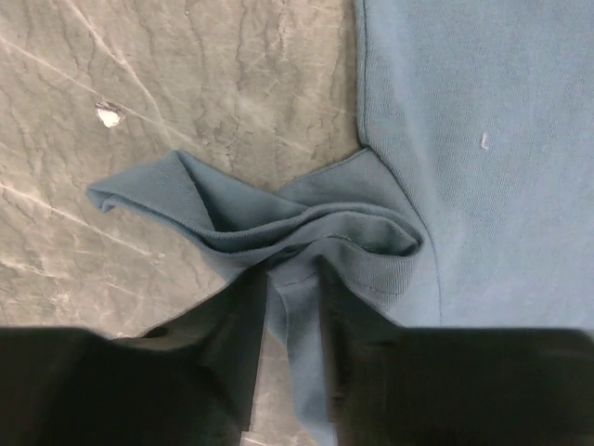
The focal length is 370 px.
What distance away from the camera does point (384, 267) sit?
0.470ft

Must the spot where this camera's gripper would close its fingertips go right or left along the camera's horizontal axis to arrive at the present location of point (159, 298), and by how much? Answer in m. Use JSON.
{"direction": "left", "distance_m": 0.060}

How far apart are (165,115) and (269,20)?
0.151ft

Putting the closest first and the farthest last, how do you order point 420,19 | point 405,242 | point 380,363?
point 380,363 → point 420,19 → point 405,242

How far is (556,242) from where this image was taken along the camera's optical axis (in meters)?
0.155

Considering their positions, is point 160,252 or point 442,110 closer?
point 442,110

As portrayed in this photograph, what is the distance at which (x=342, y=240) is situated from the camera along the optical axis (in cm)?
14.1

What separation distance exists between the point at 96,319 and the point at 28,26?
121mm

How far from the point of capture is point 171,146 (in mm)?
128

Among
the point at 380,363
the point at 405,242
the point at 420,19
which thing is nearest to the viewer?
the point at 380,363

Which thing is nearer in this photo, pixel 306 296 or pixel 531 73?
pixel 531 73

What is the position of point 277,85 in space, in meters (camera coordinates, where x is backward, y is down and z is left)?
(-0.119, -0.044, 0.009)

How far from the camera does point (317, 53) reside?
11.5 cm

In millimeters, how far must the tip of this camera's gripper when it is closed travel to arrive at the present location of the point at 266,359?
66

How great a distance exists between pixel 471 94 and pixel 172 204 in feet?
0.356

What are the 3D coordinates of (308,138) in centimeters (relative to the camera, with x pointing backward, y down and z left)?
(-12.9, -2.9, -0.2)

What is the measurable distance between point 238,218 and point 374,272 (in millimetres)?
57

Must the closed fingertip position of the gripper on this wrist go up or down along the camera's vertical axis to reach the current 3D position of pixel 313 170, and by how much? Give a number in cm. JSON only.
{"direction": "up", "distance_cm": 3.7}

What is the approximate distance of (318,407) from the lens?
0.194m

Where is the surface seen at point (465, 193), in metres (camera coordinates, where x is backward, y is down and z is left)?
(-0.141, -0.011, -0.063)

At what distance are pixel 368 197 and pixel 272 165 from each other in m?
0.037

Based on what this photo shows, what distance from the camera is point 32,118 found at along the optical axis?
0.121m

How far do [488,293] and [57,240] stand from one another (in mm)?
188

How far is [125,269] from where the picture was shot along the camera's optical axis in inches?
6.09

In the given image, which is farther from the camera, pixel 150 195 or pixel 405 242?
pixel 405 242

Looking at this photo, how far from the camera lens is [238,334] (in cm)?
8.8

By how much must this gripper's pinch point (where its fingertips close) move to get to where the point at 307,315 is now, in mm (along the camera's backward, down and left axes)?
(-12, 23, -7)
